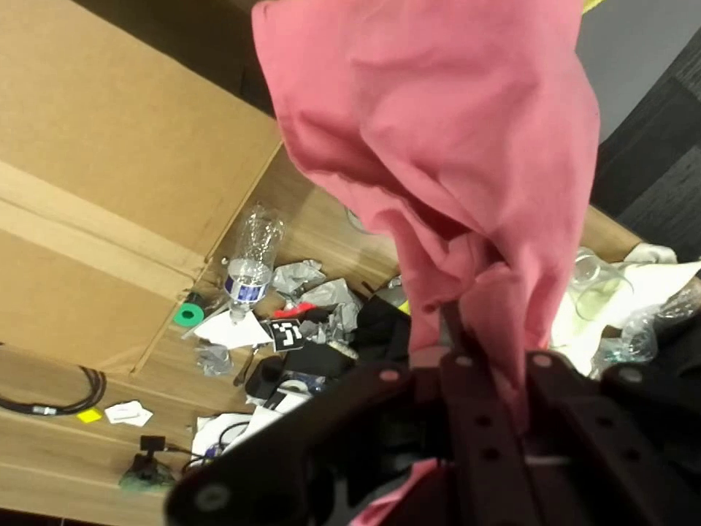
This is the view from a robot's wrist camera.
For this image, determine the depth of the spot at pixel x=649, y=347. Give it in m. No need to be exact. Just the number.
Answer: 1.00
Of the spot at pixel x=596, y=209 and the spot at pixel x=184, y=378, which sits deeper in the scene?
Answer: spot at pixel x=184, y=378
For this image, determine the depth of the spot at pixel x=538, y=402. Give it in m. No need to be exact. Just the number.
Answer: 0.11
